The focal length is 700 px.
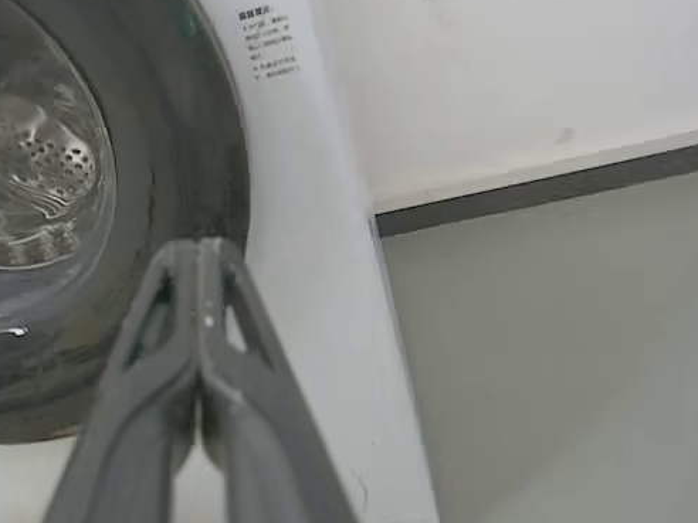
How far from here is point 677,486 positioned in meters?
0.723

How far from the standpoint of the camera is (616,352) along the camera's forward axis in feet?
2.907

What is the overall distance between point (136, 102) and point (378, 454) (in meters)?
0.368

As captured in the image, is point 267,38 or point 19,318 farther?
point 19,318

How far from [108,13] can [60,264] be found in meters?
0.243

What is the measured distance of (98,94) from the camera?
434 millimetres

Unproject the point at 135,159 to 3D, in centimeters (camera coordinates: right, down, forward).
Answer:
(-14.3, -6.9, 45.5)

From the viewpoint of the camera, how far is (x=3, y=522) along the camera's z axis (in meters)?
0.665

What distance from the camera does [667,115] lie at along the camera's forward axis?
3.695ft

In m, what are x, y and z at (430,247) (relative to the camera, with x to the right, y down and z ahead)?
(0.121, -0.025, 1.160)

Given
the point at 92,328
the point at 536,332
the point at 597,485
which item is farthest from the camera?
the point at 536,332

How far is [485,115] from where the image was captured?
3.625 feet

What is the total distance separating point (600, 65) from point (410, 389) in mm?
684

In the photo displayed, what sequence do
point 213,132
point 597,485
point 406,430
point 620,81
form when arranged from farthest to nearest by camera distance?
point 620,81 → point 597,485 → point 406,430 → point 213,132

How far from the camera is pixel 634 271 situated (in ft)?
3.284

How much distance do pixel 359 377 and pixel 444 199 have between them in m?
0.627

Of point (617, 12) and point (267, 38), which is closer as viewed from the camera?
point (267, 38)

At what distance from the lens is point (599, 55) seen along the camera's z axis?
107.2 centimetres

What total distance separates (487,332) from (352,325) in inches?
17.28

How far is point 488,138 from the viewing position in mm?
1125

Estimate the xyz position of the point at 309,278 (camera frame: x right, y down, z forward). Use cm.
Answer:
(-3.0, 1.2, 53.2)

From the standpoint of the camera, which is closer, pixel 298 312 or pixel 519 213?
pixel 298 312

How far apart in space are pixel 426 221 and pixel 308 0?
30.67 inches
